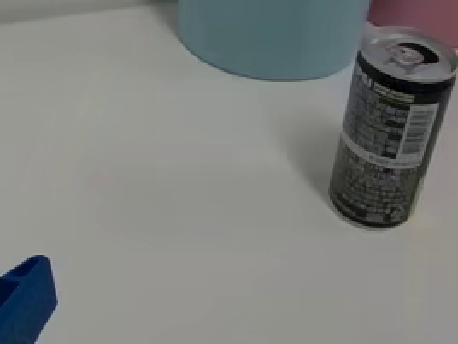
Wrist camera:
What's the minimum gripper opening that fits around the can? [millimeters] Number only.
50
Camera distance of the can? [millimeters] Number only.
342
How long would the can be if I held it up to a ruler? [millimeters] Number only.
112
